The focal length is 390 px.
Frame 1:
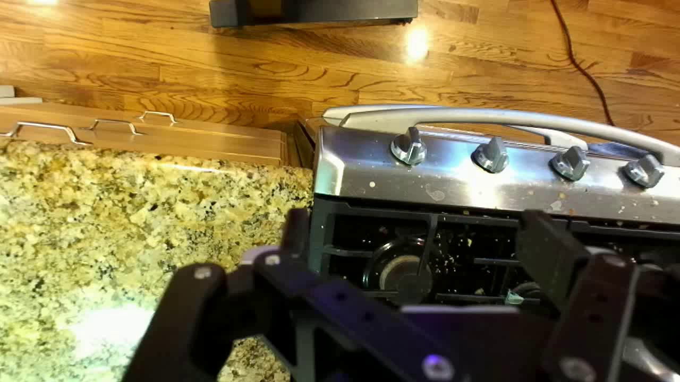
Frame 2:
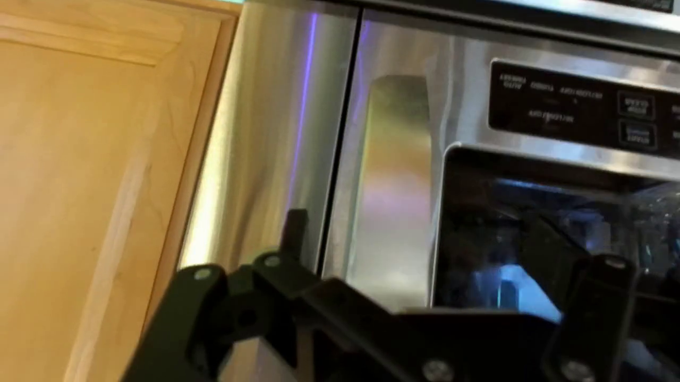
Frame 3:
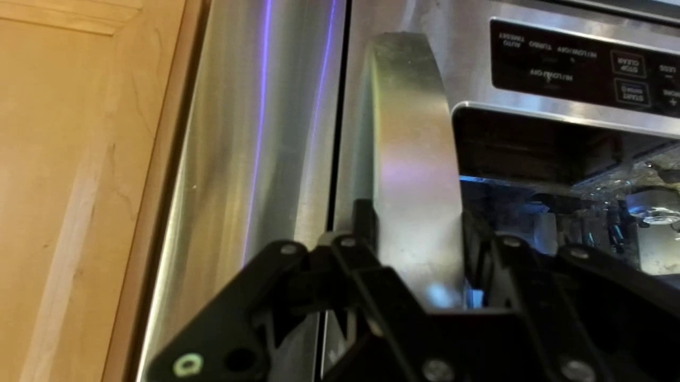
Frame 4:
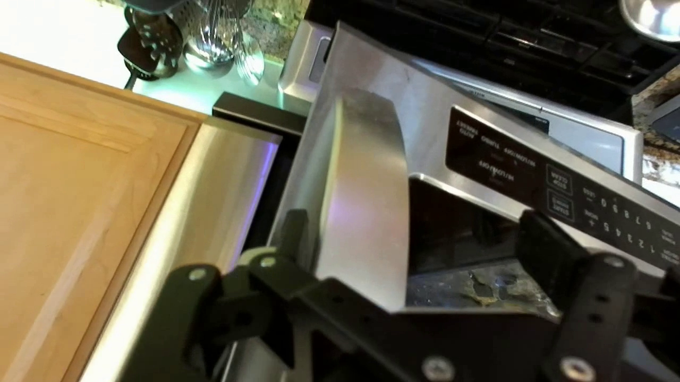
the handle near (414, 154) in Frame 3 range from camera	15.6cm
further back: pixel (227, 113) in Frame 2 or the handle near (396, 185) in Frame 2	pixel (227, 113) in Frame 2
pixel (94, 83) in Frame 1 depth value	120.4cm
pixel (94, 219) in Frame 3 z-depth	24.4cm
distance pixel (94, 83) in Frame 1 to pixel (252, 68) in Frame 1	48.1cm
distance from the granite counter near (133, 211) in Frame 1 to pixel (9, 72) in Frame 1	105.0cm
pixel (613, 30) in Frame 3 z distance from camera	25.1cm
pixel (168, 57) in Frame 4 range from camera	71.5cm
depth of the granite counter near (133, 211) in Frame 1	49.6cm
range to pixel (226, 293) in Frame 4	11.0cm
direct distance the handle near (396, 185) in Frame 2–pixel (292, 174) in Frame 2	6.6cm
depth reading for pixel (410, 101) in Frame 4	25.2cm
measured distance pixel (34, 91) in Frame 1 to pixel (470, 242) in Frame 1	133.1cm
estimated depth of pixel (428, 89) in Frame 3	17.7cm
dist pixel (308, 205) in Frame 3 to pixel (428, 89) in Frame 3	7.7cm
